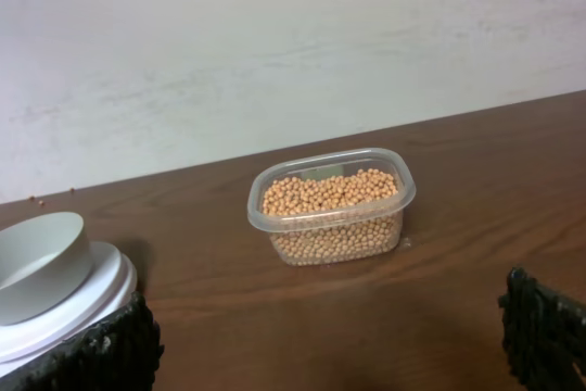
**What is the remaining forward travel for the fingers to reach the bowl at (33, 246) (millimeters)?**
about 238 mm

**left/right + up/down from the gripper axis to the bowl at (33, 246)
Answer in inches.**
left: 11.9 in, then down: 5.2 in

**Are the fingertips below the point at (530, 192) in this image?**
yes

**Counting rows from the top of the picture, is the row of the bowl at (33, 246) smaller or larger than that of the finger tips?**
smaller

